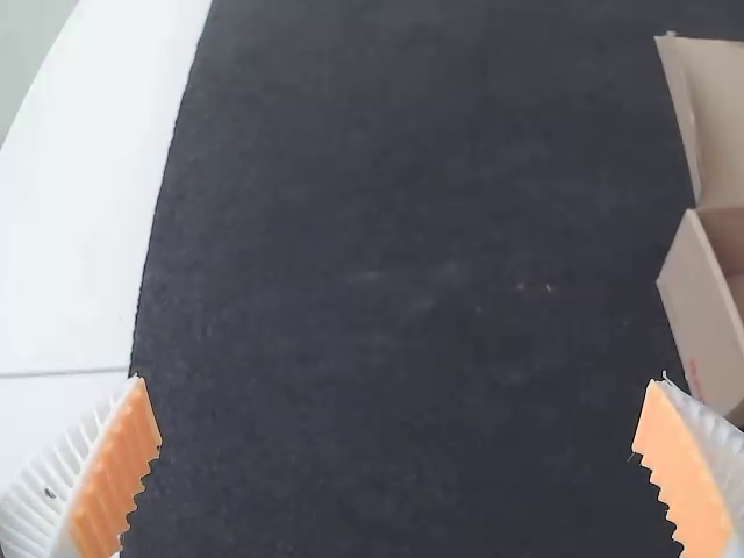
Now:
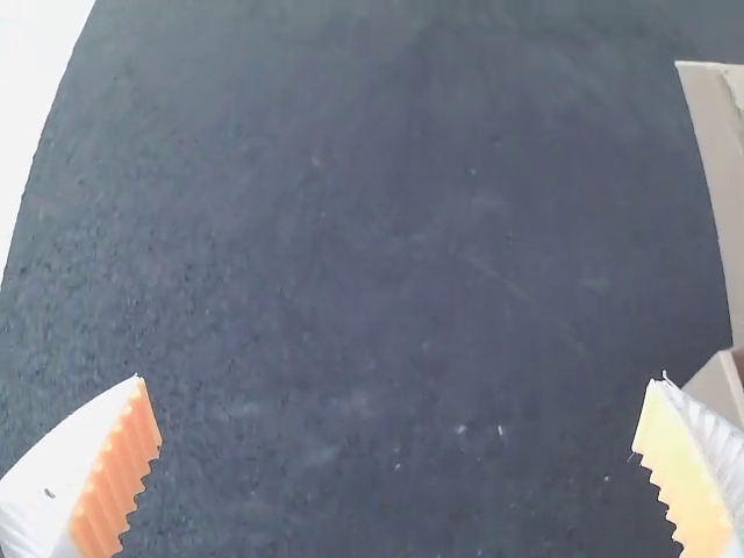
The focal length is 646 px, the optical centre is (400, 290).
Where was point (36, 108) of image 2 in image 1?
[171, 86]
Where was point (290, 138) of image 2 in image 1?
[390, 108]
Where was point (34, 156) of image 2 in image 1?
[177, 119]
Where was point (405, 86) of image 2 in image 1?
[472, 75]
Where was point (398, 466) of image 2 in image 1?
[479, 310]
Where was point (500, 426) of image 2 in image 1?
[548, 284]
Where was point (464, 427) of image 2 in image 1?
[522, 285]
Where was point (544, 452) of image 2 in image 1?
[580, 304]
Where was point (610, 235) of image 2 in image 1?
[621, 171]
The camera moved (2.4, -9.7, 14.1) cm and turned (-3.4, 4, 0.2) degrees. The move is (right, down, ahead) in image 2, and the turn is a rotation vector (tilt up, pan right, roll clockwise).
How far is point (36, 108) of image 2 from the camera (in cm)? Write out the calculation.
In image 1: (171, 86)
Lens distortion: too large to triangulate
Estimated depth ≈ 44.4 cm
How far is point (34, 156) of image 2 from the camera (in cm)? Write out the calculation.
In image 1: (177, 119)
Lens distortion: too large to triangulate
Estimated depth ≈ 40.7 cm
